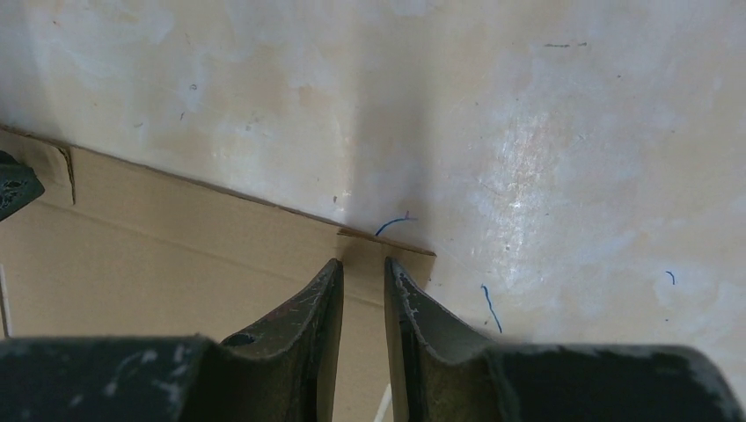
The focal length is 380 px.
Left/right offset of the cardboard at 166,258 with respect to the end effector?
left: 3.4 inches
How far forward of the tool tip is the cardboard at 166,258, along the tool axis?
0.5 inches
